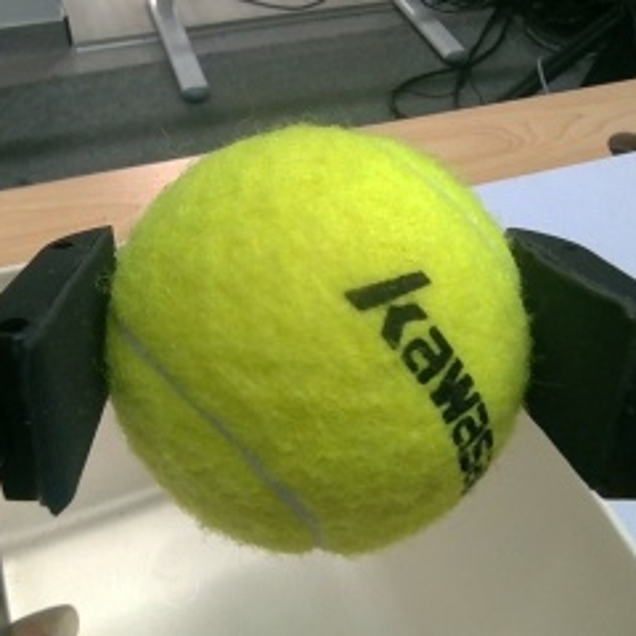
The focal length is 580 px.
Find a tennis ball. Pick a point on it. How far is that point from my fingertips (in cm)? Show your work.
Where the fingertips would meet: pixel (295, 293), depth ≈ 10.8 cm
Tennis ball: pixel (319, 321), depth ≈ 5.9 cm
Forward = object depth - fingertip depth = 5.9 - 10.8 = -4.9 cm
Right of the fingertips ≈ 0.0 cm
Down from the fingertips ≈ 0.5 cm
Straight-line distance = sqrt(forward^2 + right^2 + down^2) = sqrt((-4.9)^2 + 0.0^2 + 0.5^2) = 4.9 cm
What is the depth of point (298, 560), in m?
0.242
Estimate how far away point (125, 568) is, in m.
0.234
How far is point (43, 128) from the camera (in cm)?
139.4
